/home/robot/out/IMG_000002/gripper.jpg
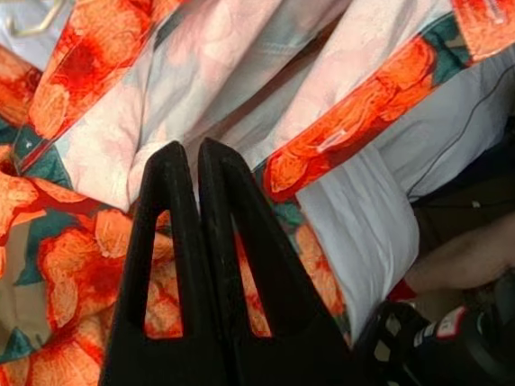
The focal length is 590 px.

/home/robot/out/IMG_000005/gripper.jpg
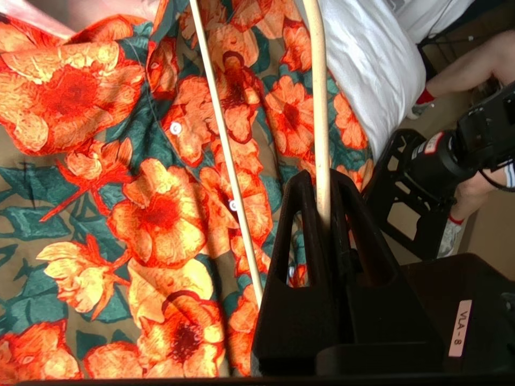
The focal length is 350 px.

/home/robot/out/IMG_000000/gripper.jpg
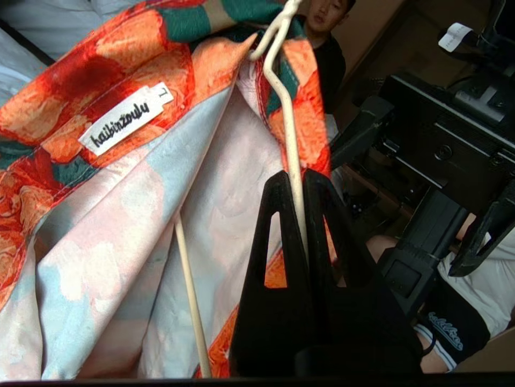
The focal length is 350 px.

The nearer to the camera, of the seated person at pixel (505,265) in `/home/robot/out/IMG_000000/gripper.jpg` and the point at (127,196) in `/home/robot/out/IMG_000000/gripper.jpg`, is the point at (127,196) in `/home/robot/out/IMG_000000/gripper.jpg`.
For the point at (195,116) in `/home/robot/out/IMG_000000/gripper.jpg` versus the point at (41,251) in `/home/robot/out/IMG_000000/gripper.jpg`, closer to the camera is the point at (195,116) in `/home/robot/out/IMG_000000/gripper.jpg`.
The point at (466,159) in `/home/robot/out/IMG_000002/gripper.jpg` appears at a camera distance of 1.39 m.
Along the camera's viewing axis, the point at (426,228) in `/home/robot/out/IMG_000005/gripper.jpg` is 0.54 m out.
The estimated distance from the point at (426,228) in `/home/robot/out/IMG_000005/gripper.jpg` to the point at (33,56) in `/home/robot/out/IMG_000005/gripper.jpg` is 0.54 m.
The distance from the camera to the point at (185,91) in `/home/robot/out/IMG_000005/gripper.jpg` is 0.38 m.
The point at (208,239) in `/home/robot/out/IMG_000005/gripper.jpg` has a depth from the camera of 0.37 m.
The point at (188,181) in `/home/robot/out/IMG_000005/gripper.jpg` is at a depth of 0.37 m.
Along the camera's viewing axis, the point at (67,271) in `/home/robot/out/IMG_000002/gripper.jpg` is 0.31 m out.
